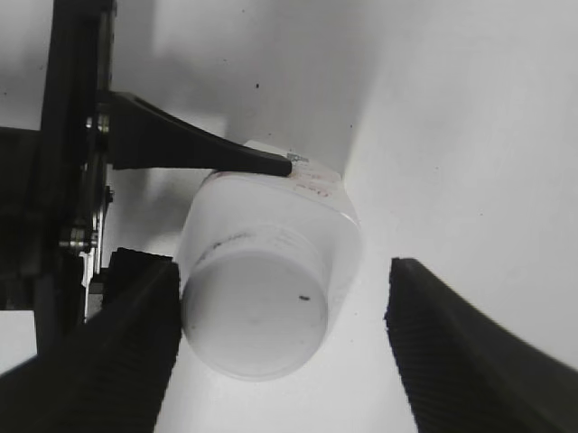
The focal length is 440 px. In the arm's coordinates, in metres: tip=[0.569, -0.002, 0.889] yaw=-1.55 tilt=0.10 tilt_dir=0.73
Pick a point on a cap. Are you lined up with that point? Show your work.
Cap: pixel (255, 314)
Where the gripper would land: (286, 293)
Gap right in the image ~ -0.008 m
Gap up in the image ~ -0.005 m
Image right, in the arm's axes = (cos(yaw), sin(yaw)) = (cos(-1.55), sin(-1.55)) = (0.021, -1.000)
Image up, in the arm's axes = (-sin(yaw), cos(yaw)) = (1.000, 0.021)
Move = gap right * image right + gap up * image up = -0.008 * (0.021, -1.000) + (-0.005) * (1.000, 0.021) = (-0.005, 0.008) m
Target = tip + move = (0.569, -0.002) + (-0.005, 0.008) = (0.564, 0.006) m
Distance to move = sqrt((-0.005)**2 + 0.008**2) = 0.009 m
Lined up (within 0.02 m)? 0.009 < 0.02, so yes
